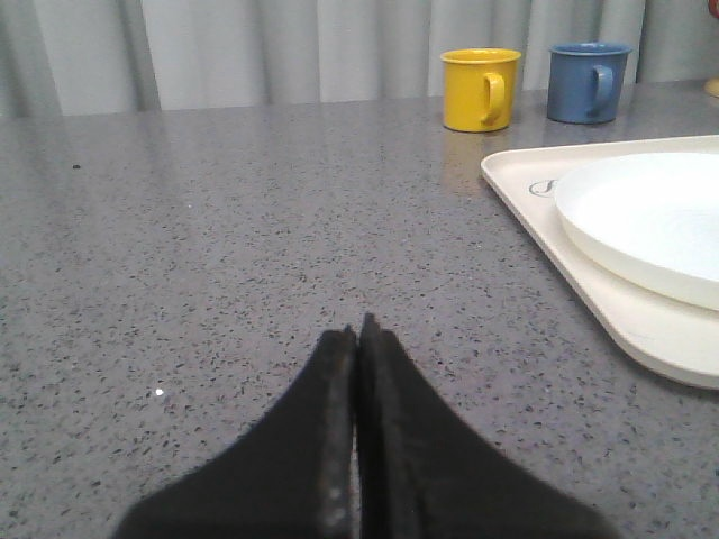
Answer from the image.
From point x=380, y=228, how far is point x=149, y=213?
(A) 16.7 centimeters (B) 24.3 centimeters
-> A
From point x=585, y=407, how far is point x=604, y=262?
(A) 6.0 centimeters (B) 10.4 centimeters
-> B
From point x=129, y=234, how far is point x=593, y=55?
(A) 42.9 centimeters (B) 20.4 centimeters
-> A
